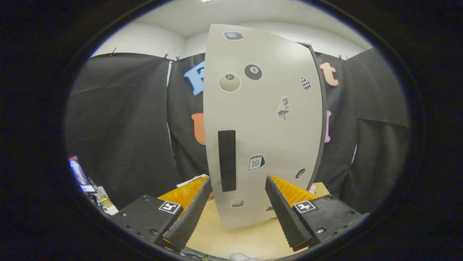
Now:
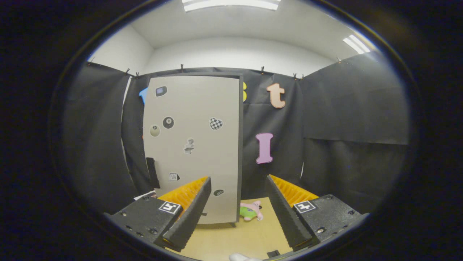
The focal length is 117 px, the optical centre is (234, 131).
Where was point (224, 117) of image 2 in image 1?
[310, 79]
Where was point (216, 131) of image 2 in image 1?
[307, 92]
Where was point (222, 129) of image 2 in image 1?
[310, 92]
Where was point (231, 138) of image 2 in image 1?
[319, 103]
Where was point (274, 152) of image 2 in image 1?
[331, 131]
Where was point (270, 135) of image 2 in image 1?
[329, 113]
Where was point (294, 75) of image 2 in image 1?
[339, 56]
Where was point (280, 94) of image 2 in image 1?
[332, 73]
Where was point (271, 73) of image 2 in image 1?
[319, 53]
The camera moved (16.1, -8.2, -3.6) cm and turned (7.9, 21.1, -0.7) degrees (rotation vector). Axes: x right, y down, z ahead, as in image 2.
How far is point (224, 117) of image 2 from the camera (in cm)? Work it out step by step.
Same point in image 1: (310, 79)
Lens distortion: too large to triangulate
Depth by eye ≈ 41.3 cm
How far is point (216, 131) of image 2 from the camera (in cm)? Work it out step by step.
Same point in image 1: (307, 92)
Lens distortion: too large to triangulate
Depth by eye ≈ 41.0 cm
